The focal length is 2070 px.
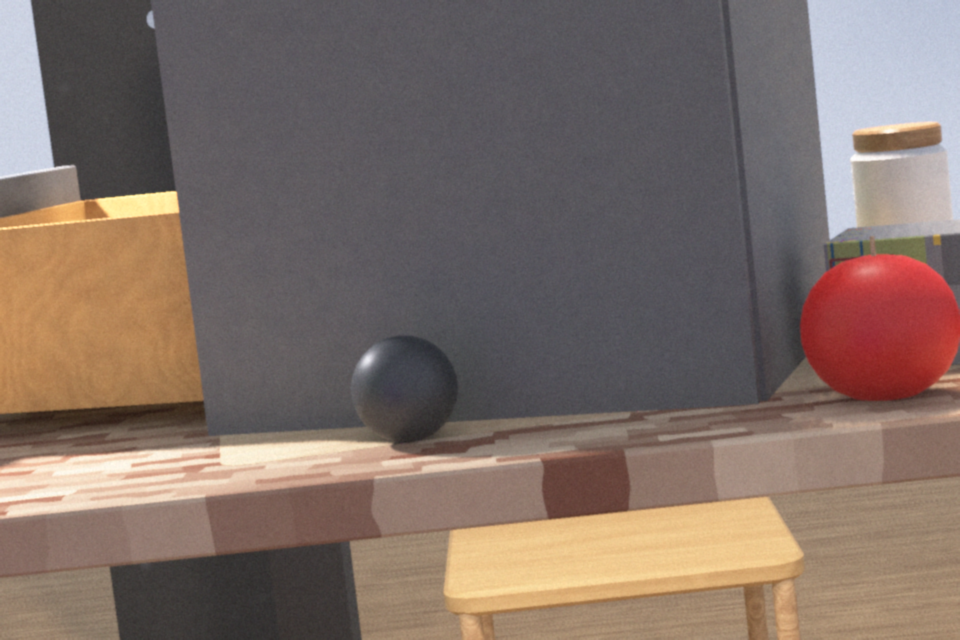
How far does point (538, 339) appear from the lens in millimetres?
1127

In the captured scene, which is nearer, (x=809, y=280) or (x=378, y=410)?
(x=378, y=410)

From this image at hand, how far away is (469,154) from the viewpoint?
44.18 inches

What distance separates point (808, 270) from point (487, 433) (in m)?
0.27

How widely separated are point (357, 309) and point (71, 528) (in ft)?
0.72

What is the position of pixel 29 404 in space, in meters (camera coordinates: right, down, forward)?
(-0.274, 0.051, 1.258)

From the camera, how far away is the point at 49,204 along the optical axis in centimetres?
145.4

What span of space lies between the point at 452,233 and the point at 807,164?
0.27 m

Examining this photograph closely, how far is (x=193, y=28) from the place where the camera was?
1.16 meters

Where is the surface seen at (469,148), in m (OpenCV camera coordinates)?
(-0.006, -0.093, 1.122)

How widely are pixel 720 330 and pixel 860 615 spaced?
9.305ft

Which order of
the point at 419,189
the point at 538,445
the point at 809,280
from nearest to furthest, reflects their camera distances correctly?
the point at 538,445
the point at 419,189
the point at 809,280

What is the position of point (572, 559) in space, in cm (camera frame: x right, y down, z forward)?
(11.6, 30.0, 259.1)

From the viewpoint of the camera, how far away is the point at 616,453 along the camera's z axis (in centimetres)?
101.0

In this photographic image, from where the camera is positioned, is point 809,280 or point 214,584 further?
point 214,584

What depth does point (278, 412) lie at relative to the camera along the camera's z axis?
3.870 ft

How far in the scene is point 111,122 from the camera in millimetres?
3754

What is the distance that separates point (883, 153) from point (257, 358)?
50.9 centimetres

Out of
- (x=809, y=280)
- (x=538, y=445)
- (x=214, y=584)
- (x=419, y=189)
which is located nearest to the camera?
(x=538, y=445)

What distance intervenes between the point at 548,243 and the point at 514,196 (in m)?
0.03

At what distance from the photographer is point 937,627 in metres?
3.69

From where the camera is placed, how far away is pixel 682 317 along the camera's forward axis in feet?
3.61
